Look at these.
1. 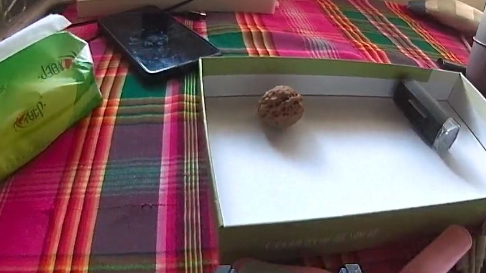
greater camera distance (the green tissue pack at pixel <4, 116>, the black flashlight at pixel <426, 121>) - the black flashlight
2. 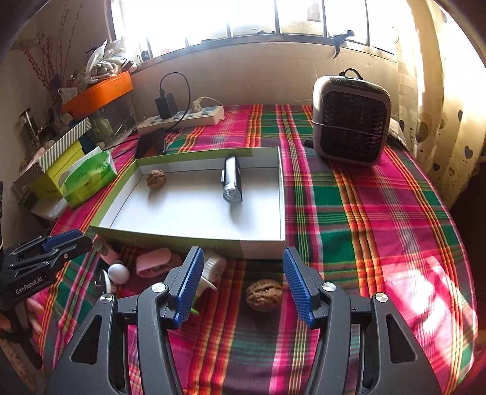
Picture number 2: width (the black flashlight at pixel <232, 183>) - 1 inch
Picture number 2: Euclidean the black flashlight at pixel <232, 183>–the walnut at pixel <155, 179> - 5 inches
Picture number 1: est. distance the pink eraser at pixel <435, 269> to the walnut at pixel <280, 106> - 6 inches
